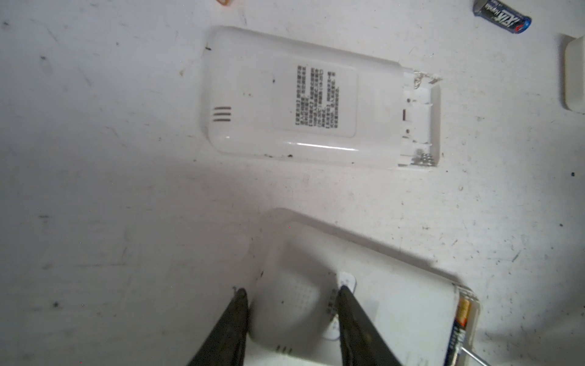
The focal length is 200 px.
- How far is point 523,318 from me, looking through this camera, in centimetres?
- roughly 14.4 cm
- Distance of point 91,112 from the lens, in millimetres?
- roughly 88 mm
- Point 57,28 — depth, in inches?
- roughly 3.4 in
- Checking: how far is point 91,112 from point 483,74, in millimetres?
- roughly 229 mm
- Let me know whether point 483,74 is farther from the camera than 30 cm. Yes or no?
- no
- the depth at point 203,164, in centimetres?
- roughly 9.8 cm
